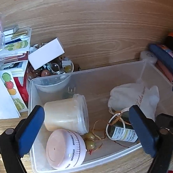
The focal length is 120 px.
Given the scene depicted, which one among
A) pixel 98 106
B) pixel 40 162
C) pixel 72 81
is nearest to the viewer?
pixel 40 162

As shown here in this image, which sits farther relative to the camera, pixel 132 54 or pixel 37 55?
pixel 132 54

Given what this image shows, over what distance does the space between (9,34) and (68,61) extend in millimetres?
145

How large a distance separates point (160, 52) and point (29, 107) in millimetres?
392

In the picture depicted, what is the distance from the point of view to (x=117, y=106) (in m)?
0.204

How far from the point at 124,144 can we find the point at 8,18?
353 mm

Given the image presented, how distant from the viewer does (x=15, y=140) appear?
6.6 centimetres

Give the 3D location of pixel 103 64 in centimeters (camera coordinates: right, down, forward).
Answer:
(5.2, -6.8, 36.6)

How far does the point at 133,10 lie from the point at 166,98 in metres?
0.249

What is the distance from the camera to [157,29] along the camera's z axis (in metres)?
0.331

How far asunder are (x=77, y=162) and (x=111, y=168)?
2.91 inches

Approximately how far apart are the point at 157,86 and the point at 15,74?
28.5 cm

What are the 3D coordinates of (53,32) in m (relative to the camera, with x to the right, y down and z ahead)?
(-0.078, -0.128, 0.256)

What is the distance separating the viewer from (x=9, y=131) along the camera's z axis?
72mm

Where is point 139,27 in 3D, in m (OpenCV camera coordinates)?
(0.163, -0.179, 0.312)

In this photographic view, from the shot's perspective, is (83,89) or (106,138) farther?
(83,89)

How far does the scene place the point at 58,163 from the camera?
0.127 m

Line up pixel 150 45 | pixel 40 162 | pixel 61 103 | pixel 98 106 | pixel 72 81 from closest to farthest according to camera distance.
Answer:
pixel 40 162
pixel 61 103
pixel 72 81
pixel 98 106
pixel 150 45

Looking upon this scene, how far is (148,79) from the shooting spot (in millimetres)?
260

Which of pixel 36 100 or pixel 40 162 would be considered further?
pixel 36 100

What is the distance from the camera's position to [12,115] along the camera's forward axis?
218mm

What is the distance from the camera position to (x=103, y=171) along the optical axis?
0.527ft

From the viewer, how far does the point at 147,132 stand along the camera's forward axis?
74mm
